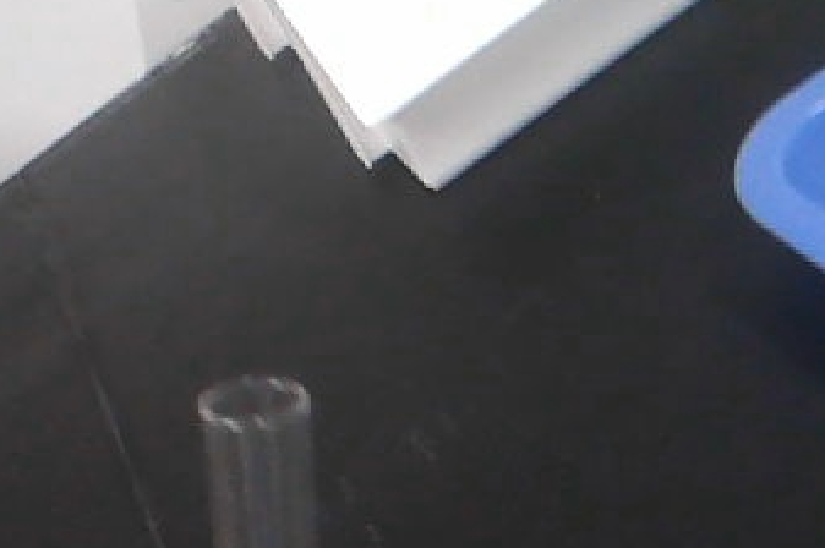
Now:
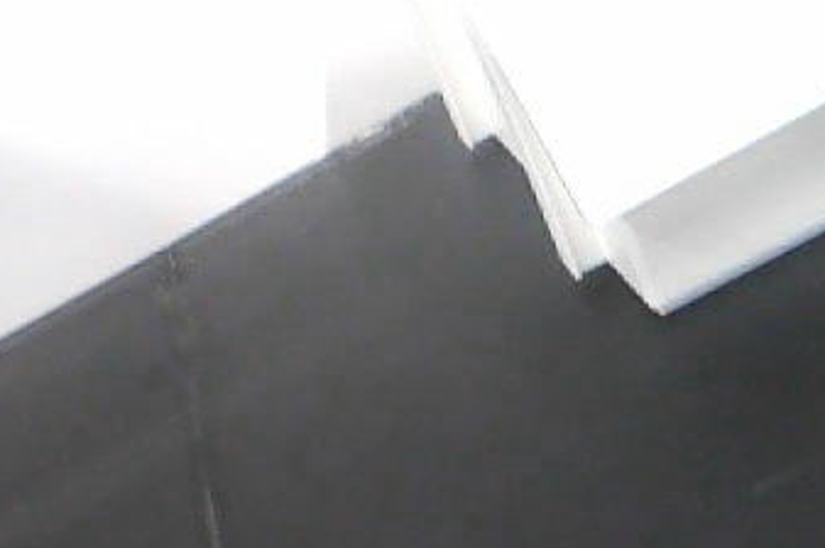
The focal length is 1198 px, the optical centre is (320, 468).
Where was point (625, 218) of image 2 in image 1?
[395, 118]
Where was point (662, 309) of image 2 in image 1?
[435, 186]
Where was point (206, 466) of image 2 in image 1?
[91, 360]
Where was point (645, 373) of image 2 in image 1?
[426, 237]
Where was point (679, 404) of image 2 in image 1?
[453, 259]
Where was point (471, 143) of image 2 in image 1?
[269, 52]
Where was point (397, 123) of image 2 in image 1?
[205, 38]
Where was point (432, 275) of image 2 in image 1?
[254, 174]
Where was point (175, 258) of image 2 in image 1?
[27, 181]
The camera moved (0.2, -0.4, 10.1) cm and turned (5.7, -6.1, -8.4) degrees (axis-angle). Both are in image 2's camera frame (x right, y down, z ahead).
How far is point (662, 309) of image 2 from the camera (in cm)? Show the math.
Same point in image 1: (435, 186)
Lens distortion: small
Corrected for the turn = (435, 186) rotated by (-5.7, 6.1, 8.4) degrees = (594, 334)
Disparity in x = 594 - 662 = -68 px
Pixels from centre = 594 - 320 = 274 px
Depth = (focal length · move right - pixels from centre · move ahead) / disparity = (1198 · 0.2 - 274 · 10.1) / (-68) = (239.6 - 2767.4) / (-68) = -2527.8 / (-68) = 37.2 cm
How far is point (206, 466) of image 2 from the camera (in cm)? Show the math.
Same point in image 1: (91, 360)
Lens distortion: small
Corrected for the turn = (91, 360) rotated by (-5.7, 6.1, 8.4) degrees = (231, 457)
Disparity in x = 231 - 206 = 25 px
Pixels from centre = 231 - 320 = -89 px
Depth = (focal length · move right - pixels from centre · move ahead) / disparity = (1198 · 0.2 - (-89) · 10.1) / 25 = (239.6 - (-898.9)) / 25 = 1138.5 / 25 = 45.5 cm
